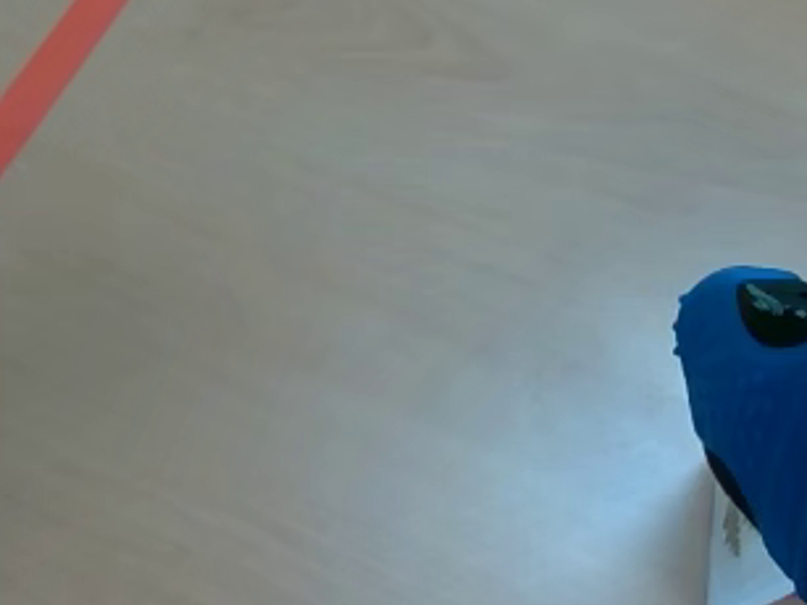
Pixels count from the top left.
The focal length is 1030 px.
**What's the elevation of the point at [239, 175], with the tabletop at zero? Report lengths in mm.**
0 millimetres

